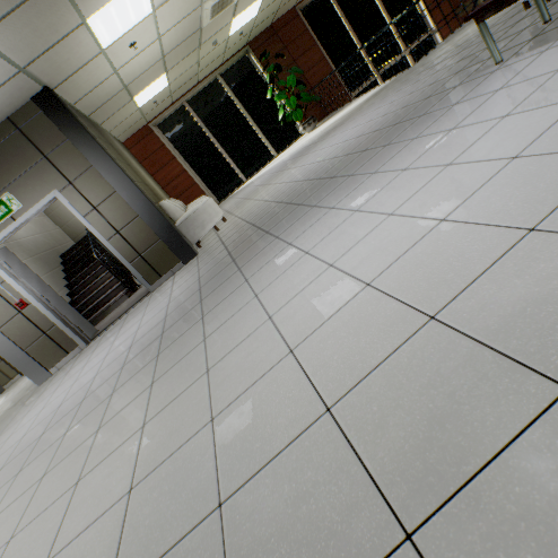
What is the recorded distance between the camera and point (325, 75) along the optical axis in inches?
473

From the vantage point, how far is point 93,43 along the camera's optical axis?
5.08 metres

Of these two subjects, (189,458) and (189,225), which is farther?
(189,225)

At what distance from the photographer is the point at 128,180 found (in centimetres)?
575

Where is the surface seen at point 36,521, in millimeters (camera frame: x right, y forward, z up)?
(-1404, 2152, -1401)

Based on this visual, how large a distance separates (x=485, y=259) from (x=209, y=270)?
142 inches

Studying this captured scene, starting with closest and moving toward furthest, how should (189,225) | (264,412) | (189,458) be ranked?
1. (264,412)
2. (189,458)
3. (189,225)

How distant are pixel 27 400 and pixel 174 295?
3294 millimetres

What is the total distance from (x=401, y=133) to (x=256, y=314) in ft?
8.48

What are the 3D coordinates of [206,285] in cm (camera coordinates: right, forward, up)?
(-82, 406, -6)

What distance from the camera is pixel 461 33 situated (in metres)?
6.75

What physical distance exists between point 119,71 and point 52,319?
4.54 meters

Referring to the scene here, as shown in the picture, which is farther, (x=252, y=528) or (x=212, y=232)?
(x=212, y=232)

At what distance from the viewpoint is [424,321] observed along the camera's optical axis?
133cm

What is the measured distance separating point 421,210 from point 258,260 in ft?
5.79

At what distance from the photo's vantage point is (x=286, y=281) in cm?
254

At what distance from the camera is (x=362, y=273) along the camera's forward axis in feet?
6.29

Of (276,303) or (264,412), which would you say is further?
(276,303)

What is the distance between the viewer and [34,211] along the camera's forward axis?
18.3 ft

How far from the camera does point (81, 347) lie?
6195 mm

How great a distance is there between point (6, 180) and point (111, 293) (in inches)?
126

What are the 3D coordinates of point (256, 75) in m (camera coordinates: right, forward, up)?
(-0.73, 11.70, 6.73)

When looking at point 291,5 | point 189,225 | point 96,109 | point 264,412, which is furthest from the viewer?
point 291,5
